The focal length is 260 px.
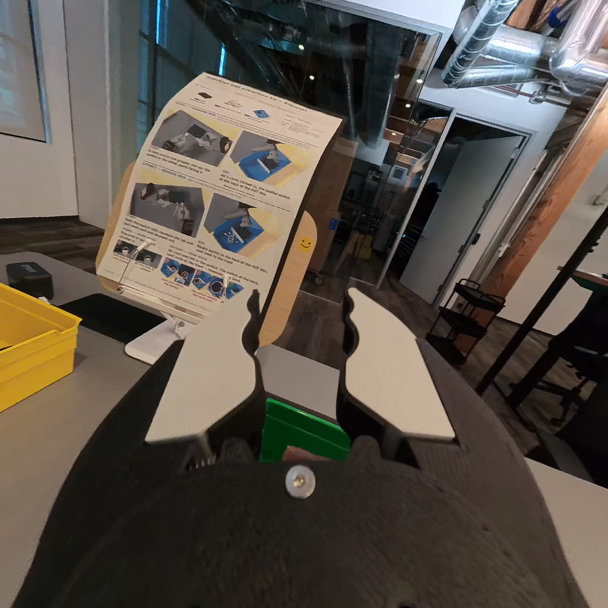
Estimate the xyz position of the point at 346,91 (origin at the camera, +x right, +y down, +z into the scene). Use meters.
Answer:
(0.762, -3.798, 4.563)

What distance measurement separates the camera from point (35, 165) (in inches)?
95.94

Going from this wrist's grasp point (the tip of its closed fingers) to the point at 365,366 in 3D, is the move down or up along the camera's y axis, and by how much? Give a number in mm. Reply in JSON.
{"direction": "down", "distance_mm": 27}

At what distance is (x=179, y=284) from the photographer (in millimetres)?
415

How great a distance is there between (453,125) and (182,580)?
4450 mm

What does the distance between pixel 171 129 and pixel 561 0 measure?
12.088 ft

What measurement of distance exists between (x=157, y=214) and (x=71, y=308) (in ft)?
1.063

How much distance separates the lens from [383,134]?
4.424 meters

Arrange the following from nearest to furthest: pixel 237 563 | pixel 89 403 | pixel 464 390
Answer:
pixel 237 563
pixel 464 390
pixel 89 403

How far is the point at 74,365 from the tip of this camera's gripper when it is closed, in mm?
487

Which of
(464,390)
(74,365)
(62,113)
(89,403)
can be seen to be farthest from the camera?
(62,113)

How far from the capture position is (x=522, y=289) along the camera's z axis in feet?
13.519

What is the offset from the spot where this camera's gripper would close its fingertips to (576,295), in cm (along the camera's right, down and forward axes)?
(430.1, -12.0, 387.5)

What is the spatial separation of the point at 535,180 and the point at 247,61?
516.3 cm

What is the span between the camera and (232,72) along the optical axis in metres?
4.708

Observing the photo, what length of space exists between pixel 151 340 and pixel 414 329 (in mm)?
2921

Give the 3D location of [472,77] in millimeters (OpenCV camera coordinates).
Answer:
(1691, -2269, 2558)

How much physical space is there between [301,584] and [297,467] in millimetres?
17

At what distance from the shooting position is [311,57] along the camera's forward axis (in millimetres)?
4092

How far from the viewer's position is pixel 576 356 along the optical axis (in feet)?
6.668

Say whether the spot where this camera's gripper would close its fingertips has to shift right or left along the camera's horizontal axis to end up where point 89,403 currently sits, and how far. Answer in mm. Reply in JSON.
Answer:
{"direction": "left", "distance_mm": 317}

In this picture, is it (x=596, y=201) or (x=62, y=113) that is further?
(x=596, y=201)

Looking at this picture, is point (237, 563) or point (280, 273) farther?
point (280, 273)

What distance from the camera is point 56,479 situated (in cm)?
29.1

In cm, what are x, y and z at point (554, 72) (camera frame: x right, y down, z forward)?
(204.4, -188.6, 208.0)

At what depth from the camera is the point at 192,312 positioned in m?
0.409

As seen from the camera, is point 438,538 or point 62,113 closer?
point 438,538
